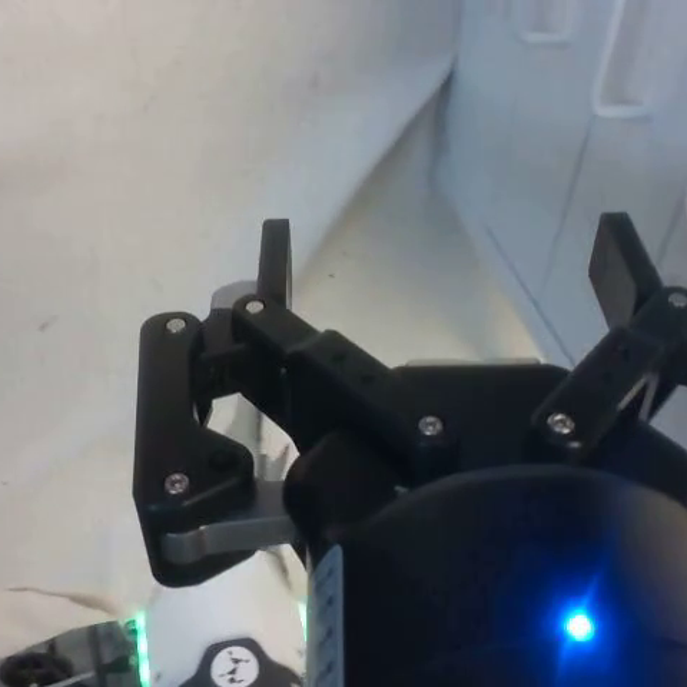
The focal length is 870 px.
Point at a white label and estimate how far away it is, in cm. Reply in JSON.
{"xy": [235, 666], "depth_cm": 70.8}
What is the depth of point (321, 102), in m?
0.536
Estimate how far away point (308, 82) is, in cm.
52.7
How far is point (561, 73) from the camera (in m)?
0.404
